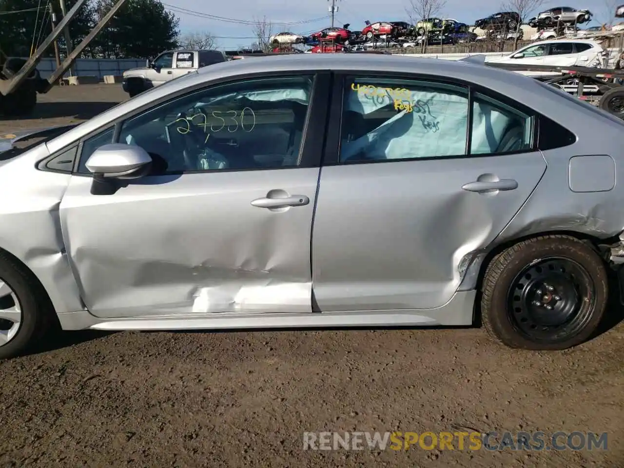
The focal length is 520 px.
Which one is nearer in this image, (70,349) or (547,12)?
(70,349)

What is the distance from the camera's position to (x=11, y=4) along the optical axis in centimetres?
3881

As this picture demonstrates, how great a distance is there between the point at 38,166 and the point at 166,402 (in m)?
1.44

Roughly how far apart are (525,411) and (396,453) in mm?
748

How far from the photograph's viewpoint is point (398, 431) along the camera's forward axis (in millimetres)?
2473

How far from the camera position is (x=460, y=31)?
3753 centimetres

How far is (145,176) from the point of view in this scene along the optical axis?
8.97 feet

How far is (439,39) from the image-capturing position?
36.2 m

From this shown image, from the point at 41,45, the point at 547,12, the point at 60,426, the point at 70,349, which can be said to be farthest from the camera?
the point at 547,12

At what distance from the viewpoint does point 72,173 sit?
2777 mm

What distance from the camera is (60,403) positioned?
268 centimetres

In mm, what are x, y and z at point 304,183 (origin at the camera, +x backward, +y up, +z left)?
(-2730, 267, 40)

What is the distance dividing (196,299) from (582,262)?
7.21 feet

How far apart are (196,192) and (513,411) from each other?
1973mm

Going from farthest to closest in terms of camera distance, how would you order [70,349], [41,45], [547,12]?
1. [547,12]
2. [41,45]
3. [70,349]

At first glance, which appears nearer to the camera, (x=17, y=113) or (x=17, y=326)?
(x=17, y=326)

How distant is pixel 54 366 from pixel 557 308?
295 cm

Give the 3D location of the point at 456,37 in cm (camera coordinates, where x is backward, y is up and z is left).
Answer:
(-3644, 1387, -1018)

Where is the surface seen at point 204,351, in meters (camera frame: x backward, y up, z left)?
(-3.15, -0.72, 0.66)

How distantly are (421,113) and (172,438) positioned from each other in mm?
2173

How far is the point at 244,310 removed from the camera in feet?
9.58

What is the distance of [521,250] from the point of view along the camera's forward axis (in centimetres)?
289

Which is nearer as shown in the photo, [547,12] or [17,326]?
[17,326]
